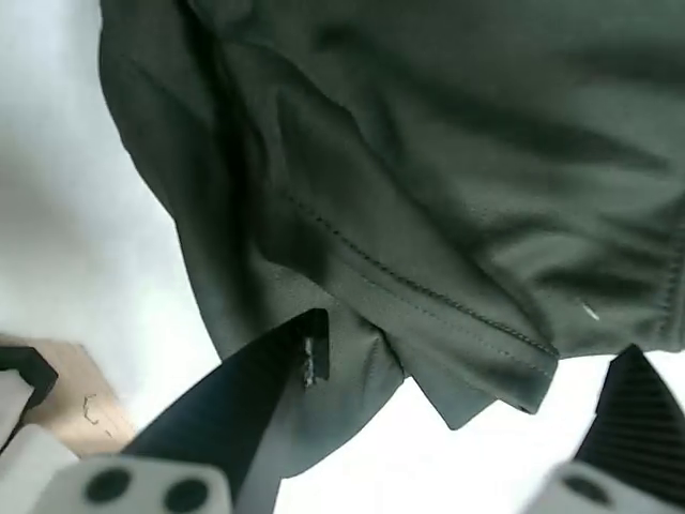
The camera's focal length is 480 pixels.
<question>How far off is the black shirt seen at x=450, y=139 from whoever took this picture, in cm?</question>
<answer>Its depth is about 13.8 centimeters.</answer>
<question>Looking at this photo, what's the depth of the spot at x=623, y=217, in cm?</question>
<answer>Depth: 14.8 centimeters.</answer>
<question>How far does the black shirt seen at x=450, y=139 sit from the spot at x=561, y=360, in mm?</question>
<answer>Around 97 millimeters.</answer>
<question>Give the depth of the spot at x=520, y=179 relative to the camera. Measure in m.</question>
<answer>About 0.142 meters.</answer>
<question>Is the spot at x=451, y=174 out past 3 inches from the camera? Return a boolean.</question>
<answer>true</answer>
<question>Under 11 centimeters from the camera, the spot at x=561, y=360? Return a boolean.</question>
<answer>false</answer>
